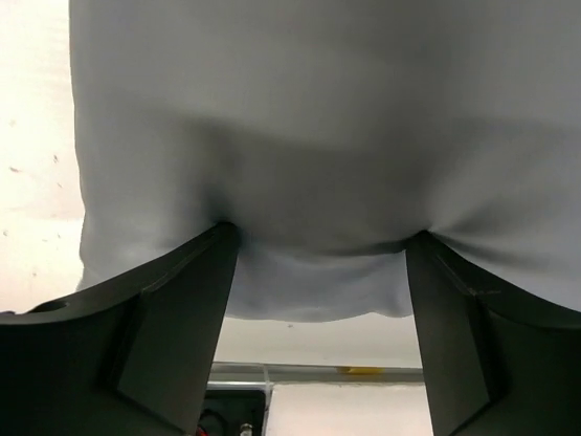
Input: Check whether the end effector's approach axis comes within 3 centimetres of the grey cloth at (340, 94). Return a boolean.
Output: False
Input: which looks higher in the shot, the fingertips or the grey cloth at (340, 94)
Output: The grey cloth at (340, 94).
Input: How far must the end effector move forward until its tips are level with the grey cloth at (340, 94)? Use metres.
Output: Around 0.023 metres.
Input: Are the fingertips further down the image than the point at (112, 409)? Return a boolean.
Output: False.
